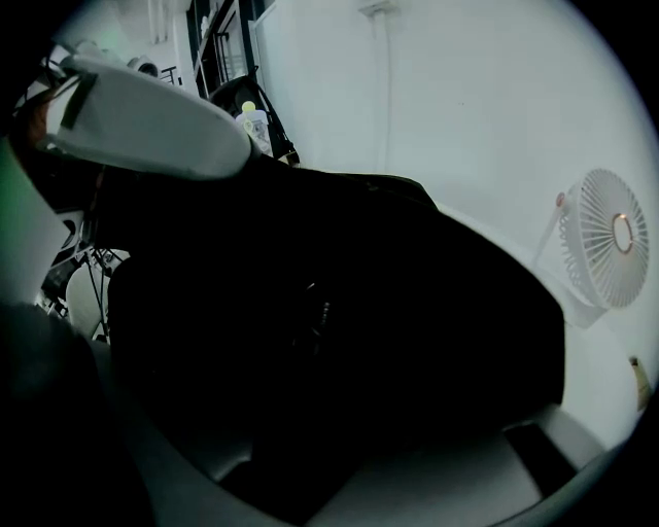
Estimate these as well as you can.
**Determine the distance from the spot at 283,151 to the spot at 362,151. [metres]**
Roughly 0.365m

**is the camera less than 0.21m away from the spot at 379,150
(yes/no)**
No

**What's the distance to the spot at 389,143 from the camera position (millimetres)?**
Roughly 339mm

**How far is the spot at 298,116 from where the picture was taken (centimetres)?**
Roughly 46.7cm

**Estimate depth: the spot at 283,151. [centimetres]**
Roughly 57.6cm

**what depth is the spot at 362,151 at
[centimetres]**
Roughly 40.5cm

